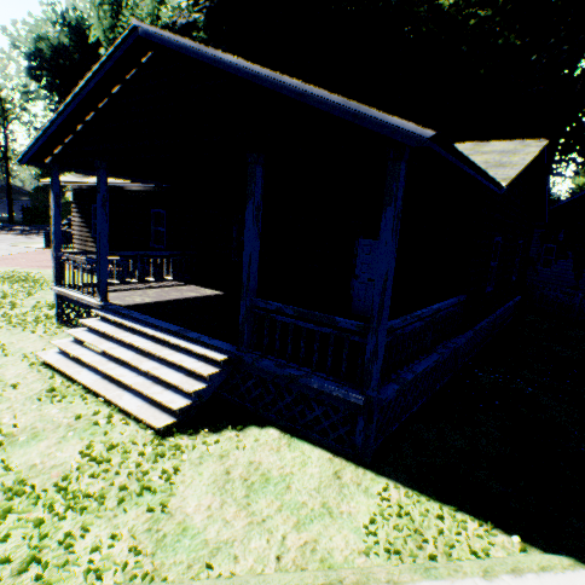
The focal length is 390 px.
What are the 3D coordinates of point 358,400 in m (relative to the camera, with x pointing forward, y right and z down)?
(5.46, 0.95, 1.54)

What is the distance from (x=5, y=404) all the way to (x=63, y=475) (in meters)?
2.71

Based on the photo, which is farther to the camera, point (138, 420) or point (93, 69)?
point (93, 69)

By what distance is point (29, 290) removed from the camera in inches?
605

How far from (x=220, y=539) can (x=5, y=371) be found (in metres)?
6.37

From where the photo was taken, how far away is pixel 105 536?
414 cm

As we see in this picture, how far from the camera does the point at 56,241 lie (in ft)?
36.6

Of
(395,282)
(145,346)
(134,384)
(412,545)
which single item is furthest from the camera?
(395,282)

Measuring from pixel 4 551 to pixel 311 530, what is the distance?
10.1ft

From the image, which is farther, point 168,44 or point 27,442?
point 168,44

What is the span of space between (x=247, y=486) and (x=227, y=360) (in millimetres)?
2487

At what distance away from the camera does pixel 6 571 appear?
368 centimetres

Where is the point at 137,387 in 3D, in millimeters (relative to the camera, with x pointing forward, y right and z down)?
(6842, -2693, 1664)

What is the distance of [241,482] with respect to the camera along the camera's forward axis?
201 inches

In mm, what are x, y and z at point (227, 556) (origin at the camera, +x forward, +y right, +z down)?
(3969, -652, 2706)

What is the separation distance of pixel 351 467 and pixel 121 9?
21008 mm

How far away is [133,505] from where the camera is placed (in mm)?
4567

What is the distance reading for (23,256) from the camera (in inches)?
982

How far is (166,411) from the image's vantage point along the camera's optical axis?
6478 millimetres

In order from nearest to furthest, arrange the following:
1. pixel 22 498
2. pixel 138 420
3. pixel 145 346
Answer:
pixel 22 498 → pixel 138 420 → pixel 145 346

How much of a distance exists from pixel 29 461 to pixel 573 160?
31.9m

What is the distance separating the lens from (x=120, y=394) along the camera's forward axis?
6.96m

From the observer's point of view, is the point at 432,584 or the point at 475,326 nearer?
the point at 432,584
